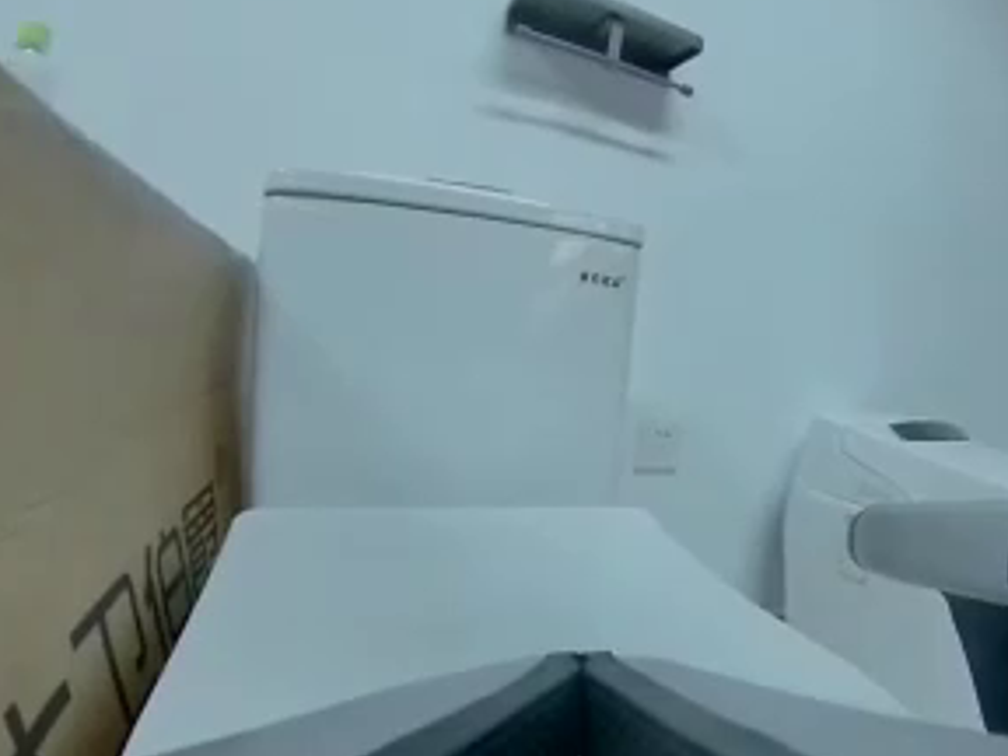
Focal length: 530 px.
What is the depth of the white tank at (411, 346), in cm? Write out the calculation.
Actual size ≈ 33.6 cm
Opposite edges: (258, 337), (628, 360)
Size in pixels = √((628 − 258)² + (360 − 337)²) = 371 px
Distance = focal length × actual size ÷ size in pixels = 530 × 33.6 ÷ 371 = 48.0 cm
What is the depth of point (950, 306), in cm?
115.7
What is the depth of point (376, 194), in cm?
41.4
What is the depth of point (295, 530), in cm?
34.4
